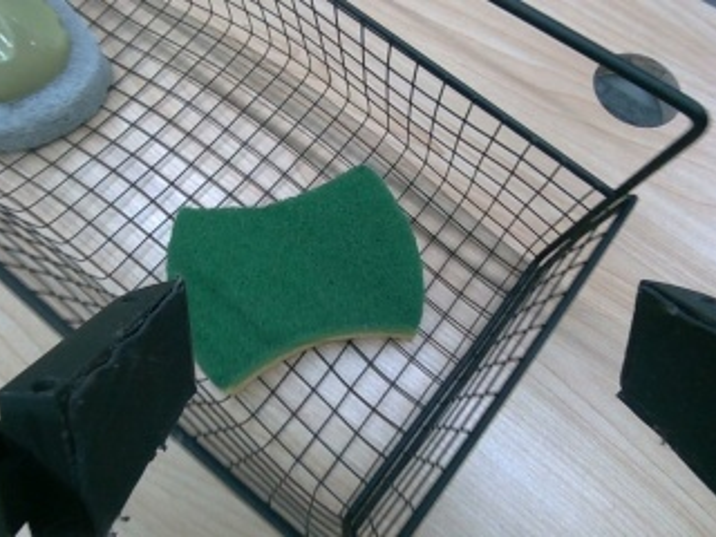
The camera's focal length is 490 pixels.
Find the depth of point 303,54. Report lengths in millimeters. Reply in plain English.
Looking through the camera, point 303,54 is about 263 millimeters away.
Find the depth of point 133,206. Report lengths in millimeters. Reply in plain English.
Looking through the camera, point 133,206 is about 231 millimeters away.
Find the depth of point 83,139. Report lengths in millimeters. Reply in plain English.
Looking through the camera, point 83,139 is about 242 millimeters away.
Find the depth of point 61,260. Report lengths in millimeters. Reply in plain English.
Looking through the camera, point 61,260 is about 221 millimeters away.
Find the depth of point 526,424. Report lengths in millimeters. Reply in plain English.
Looking through the camera, point 526,424 is about 206 millimeters away.
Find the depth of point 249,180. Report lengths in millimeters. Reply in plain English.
Looking through the camera, point 249,180 is about 237 millimeters away.
